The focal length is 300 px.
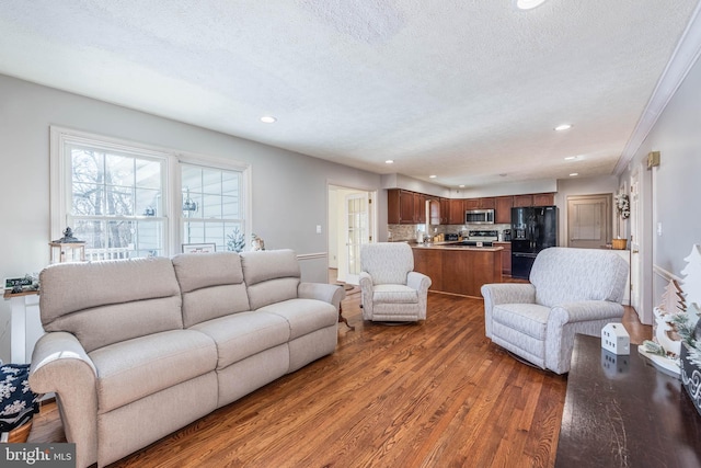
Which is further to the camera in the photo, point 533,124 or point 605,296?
point 533,124

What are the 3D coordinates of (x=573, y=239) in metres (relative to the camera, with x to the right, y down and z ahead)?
(5.30, 0.13, 7.24)

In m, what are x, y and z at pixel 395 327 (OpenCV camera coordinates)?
(0.56, 1.14, 3.74)

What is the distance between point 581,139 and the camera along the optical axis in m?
3.85

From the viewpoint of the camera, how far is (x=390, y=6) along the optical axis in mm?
1558

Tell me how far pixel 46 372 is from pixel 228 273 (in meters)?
1.40

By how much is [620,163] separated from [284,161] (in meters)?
5.62

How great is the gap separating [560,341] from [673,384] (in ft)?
4.34

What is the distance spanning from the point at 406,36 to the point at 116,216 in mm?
2962

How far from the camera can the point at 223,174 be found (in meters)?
3.78

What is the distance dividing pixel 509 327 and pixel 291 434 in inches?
82.6

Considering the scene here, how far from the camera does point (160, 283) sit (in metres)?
2.33

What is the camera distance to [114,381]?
5.20 feet

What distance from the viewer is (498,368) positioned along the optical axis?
263 centimetres

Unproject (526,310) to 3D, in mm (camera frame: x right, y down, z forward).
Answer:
(1602, 699, 2775)

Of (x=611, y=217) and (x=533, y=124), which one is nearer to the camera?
(x=533, y=124)

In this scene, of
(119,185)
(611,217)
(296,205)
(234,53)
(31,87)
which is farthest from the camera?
(611,217)

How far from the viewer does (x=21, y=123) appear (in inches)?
92.3

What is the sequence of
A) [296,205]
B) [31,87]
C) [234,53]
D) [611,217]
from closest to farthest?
[234,53] < [31,87] < [296,205] < [611,217]

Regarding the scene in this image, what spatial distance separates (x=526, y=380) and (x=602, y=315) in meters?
0.80

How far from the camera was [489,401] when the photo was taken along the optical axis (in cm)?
214

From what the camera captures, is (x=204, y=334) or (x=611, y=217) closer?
(x=204, y=334)

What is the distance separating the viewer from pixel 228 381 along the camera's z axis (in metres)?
2.09
